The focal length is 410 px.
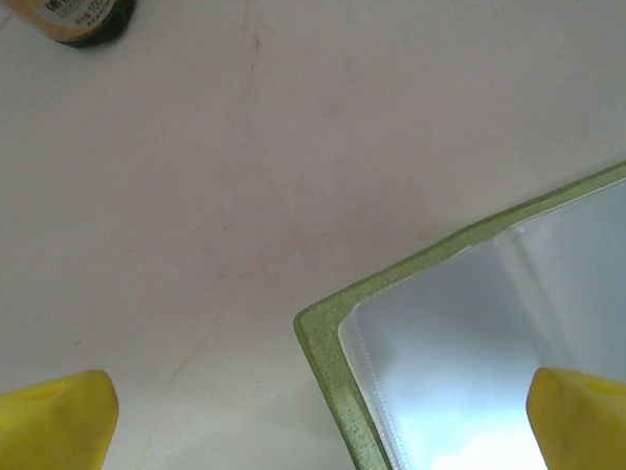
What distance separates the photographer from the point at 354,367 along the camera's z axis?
0.15 metres

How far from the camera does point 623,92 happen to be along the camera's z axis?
137 mm

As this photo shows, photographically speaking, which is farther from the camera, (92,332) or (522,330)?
(92,332)

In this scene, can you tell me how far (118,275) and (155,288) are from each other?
0.02 meters

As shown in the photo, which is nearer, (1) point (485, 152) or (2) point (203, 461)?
(1) point (485, 152)

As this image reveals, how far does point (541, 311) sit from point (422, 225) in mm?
51

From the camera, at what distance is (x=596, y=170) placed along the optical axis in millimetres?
139

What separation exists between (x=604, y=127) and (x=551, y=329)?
2.81 inches

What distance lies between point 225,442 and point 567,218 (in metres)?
0.15

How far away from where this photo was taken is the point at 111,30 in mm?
168

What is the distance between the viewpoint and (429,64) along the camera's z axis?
14.8cm

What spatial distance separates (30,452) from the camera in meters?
0.07

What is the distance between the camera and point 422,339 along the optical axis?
0.491 ft

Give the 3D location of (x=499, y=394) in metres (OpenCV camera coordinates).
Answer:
(0.067, 0.057, 0.145)

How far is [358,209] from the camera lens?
0.15m

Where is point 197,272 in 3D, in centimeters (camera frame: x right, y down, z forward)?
(-4.6, 1.5, 16.5)

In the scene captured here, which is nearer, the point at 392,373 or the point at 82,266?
the point at 392,373

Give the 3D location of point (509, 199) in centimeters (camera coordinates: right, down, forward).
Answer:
(6.9, -1.3, 14.4)

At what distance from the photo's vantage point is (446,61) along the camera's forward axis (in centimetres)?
14.7

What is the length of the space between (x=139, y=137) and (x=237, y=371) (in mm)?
102

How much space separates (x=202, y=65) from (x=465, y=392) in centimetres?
15.9
